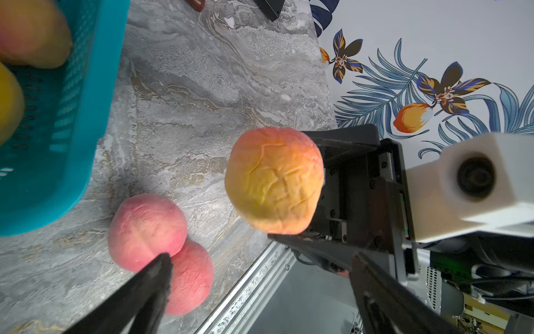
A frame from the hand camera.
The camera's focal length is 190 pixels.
Which of the orange-red peach at (149, 224) or the wrinkled yellow-orange peach at (275, 175) could the wrist camera touch with a shorter straight move?
A: the orange-red peach
B: the wrinkled yellow-orange peach
-> B
Suppose a sound pulse were emitted from the camera. Which would it hit sooner, the orange-red peach at (149, 224) or the wrinkled yellow-orange peach at (275, 175)?
A: the wrinkled yellow-orange peach
B: the orange-red peach
-> A
Which is nearer the right edge of the frame, the wrinkled yellow-orange peach at (275, 175) or the orange-red peach at (149, 224)?
A: the wrinkled yellow-orange peach
B: the orange-red peach
-> A
If the orange-red peach at (149, 224) tows the wrinkled yellow-orange peach at (275, 175) behind it, which way is the pair heading in the image, left or right?
A: right
B: left
-> B
